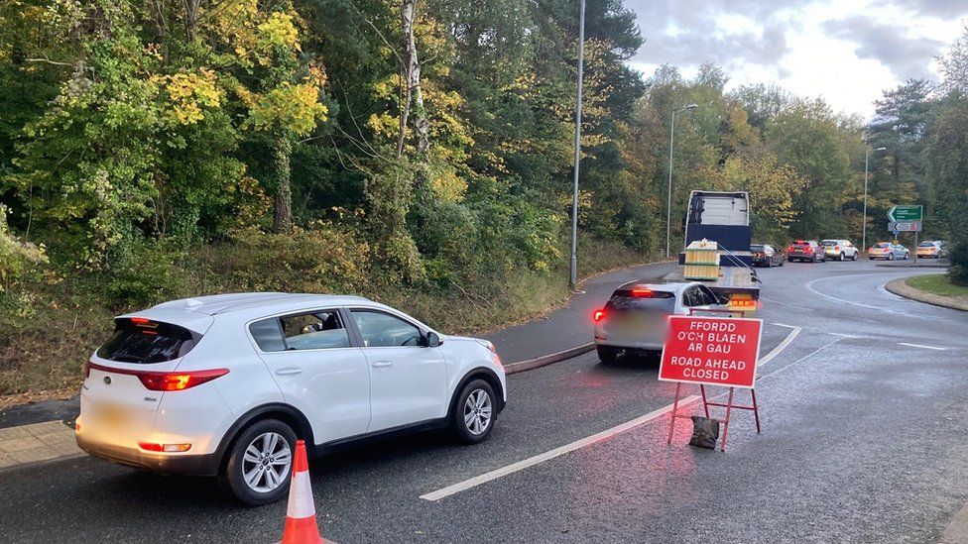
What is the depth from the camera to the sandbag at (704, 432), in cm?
688.3
